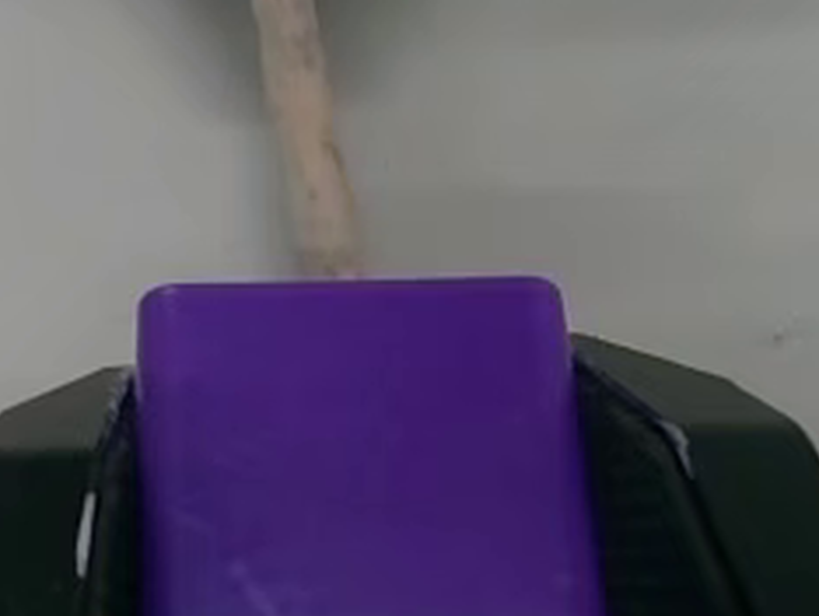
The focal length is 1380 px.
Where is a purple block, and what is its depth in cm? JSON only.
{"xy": [362, 484], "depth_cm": 8.2}
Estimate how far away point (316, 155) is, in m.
0.109
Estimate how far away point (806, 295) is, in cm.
11.5
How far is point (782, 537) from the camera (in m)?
0.069
